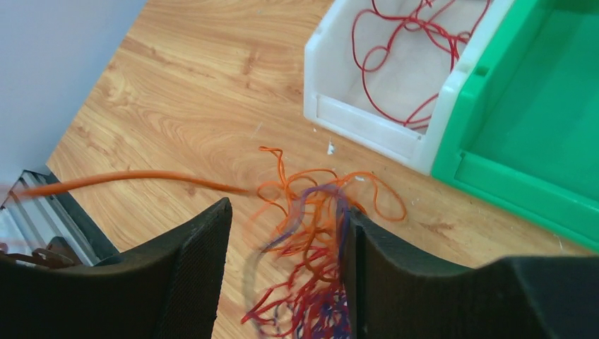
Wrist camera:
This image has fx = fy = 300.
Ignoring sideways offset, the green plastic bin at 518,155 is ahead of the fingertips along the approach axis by 7 cm.
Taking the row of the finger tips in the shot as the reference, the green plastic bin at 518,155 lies above it.
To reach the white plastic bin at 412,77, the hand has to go right.
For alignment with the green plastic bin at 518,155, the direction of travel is right.
